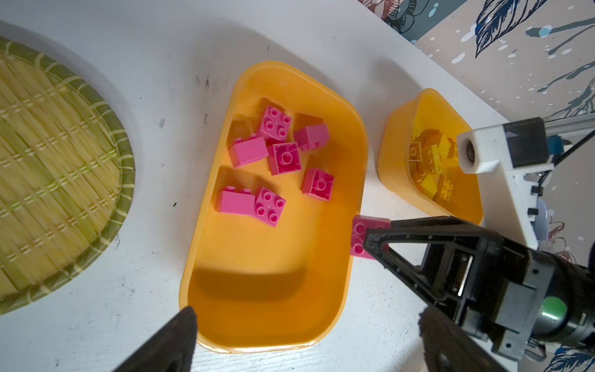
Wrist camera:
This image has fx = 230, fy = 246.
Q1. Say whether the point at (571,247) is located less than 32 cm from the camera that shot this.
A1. nope

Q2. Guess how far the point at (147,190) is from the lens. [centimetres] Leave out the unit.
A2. 22.1

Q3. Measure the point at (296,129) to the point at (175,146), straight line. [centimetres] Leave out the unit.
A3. 13.8

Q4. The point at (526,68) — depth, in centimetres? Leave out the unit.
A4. 48.4

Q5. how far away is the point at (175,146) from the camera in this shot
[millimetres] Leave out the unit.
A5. 234

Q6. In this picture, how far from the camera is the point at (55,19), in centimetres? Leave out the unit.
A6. 19.7

